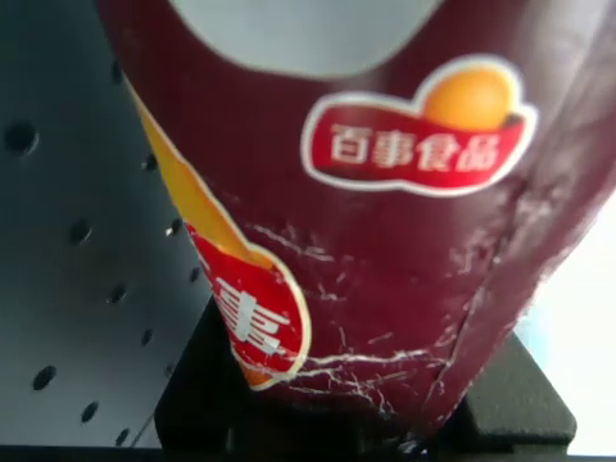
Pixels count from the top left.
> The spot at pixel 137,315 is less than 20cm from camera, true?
yes
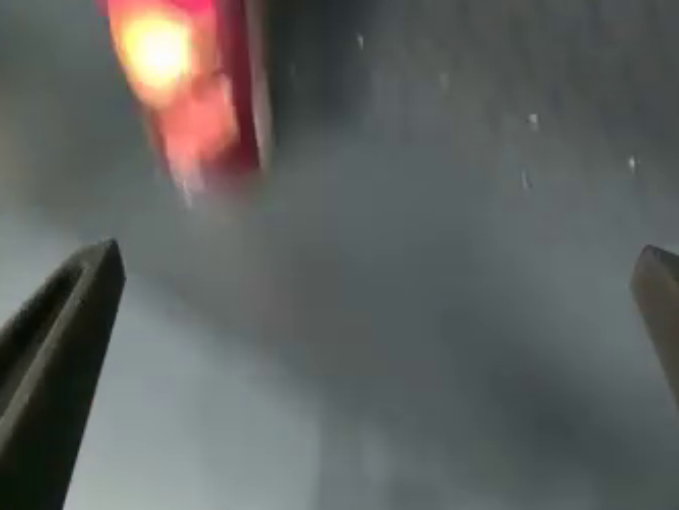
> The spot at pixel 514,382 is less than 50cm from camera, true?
yes
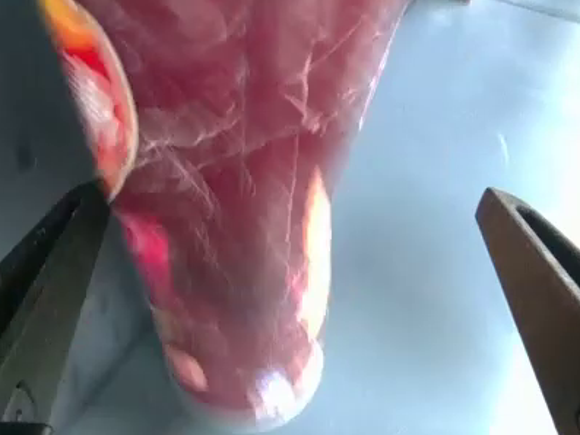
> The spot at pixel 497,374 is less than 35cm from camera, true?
yes
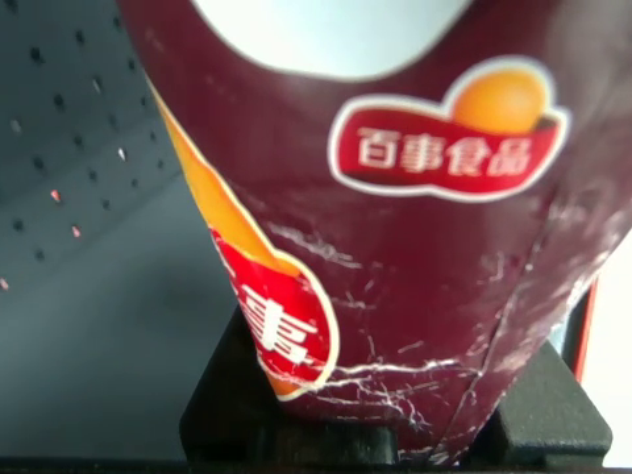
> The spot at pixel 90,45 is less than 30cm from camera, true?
yes
